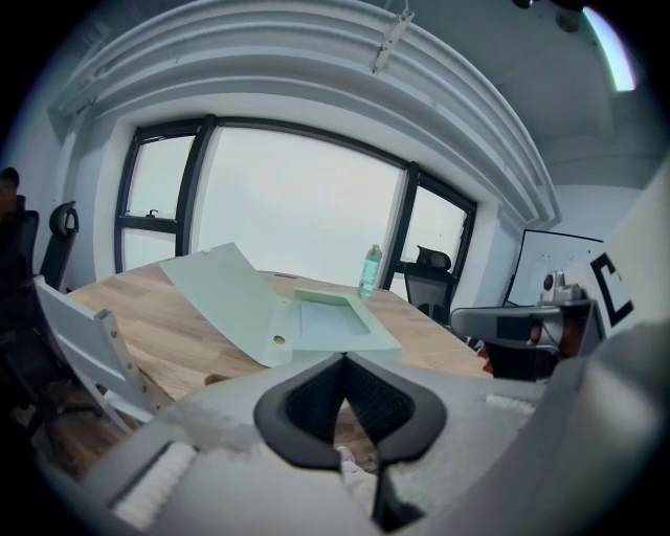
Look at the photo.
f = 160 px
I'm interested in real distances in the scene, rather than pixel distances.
Length of the straight line joining the point at (360, 168) and the point at (271, 267)? Tell me briefly.
Around 41.1 in, point to point.
I'd like the distance from the camera to the point at (245, 299). Tell me briefly.
It's roughly 13.2 in from the lens.
I'd like the distance from the camera to the point at (271, 267). Tell me briefly.
Around 45.5 in.
Work out how far the point at (319, 193) is from the camera's viewpoint. Tell me briefly.
43.3 in from the camera.
Work out how far the point at (341, 236) is from the camera's viewpoint. Tell me briefly.
Approximately 47.4 in.
